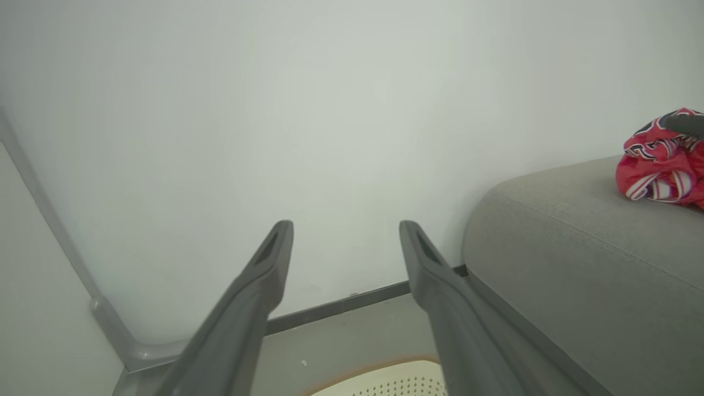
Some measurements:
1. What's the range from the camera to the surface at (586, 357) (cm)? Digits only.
42.8
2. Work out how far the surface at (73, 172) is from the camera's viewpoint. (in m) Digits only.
0.434
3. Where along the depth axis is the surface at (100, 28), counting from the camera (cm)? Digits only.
37.6
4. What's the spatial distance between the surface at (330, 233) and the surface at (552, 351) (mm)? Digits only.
515
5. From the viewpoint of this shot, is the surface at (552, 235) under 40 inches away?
yes
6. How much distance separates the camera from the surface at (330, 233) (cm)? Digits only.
62.5
